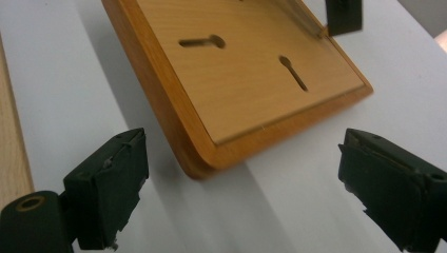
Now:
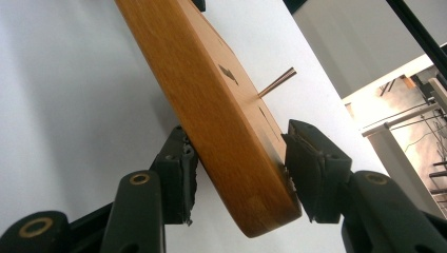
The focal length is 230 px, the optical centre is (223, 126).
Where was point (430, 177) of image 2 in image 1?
out of view
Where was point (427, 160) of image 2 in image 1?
out of view
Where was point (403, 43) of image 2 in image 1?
out of view
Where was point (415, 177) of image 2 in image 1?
out of view
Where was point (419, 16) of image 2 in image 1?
out of view
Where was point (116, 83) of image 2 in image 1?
hidden
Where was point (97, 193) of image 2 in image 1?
hidden
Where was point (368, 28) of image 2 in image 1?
out of view
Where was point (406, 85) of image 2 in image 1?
out of view
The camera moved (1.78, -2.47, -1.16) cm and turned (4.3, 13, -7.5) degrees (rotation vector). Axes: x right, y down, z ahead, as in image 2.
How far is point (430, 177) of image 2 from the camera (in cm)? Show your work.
In image 1: out of view, so can't triangulate
Depth by eye ≈ 297.0 cm
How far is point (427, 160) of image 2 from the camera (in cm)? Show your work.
In image 1: out of view, so can't triangulate
Depth by eye ≈ 312.6 cm
